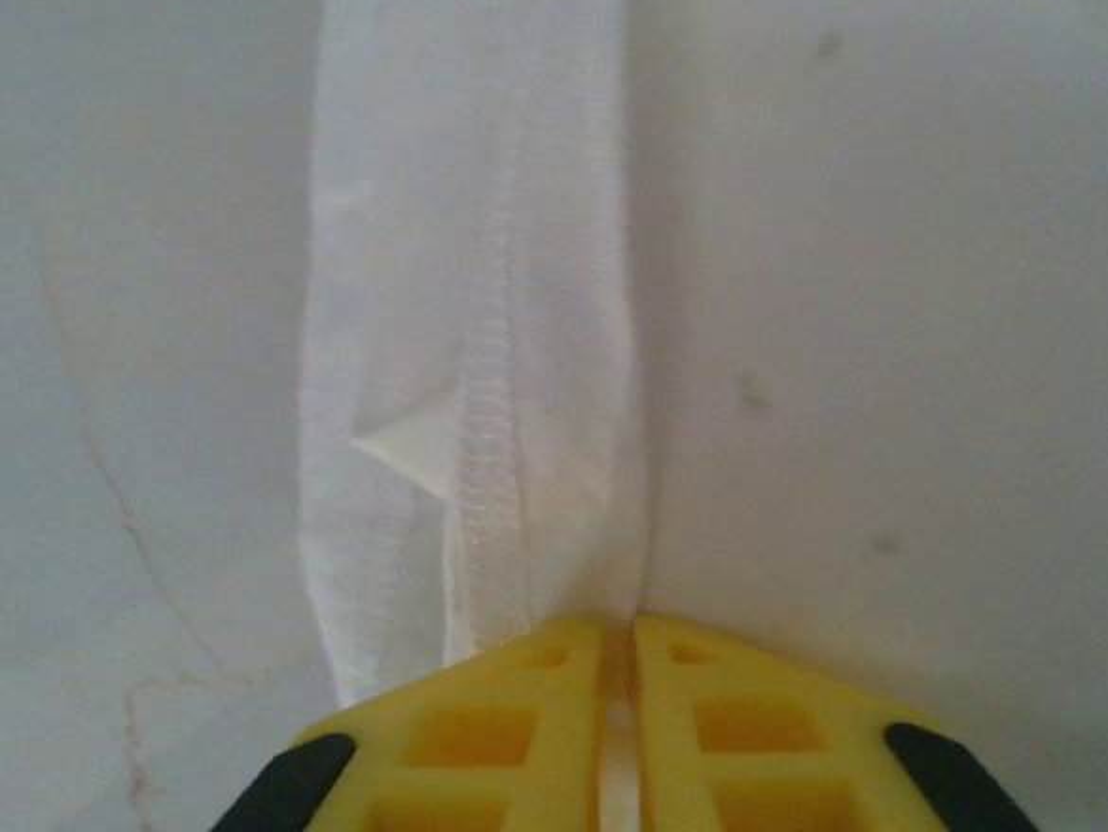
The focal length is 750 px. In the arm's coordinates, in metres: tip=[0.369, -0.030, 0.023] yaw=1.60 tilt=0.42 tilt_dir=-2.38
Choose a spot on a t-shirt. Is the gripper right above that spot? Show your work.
T-shirt: at (474, 300)
Spot straight below the gripper: (627, 639)
Offset right in the picture ≈ -0.019 m
Offset up in the picture ≈ 0.045 m
Picture right, in the arm's axes = (cos(yaw), sin(yaw)) = (cos(1.60), sin(1.60)) = (-0.029, 1.000)
Picture up, in the arm's axes = (-sin(yaw), cos(yaw)) = (-1.000, -0.029)
Move = offset right × picture right + offset up × picture up = -0.019 × (-0.029, 1.000) + 0.045 × (-1.000, -0.029) = (-0.044, -0.020) m
Target = tip + move = (0.369, -0.030) + (-0.044, -0.020) = (0.325, -0.050) m
Distance to move = √((-0.044)² + (-0.020)²) = 0.048 m
Lined up (within 0.02 m)? 0.048 ≥ 0.02, so no
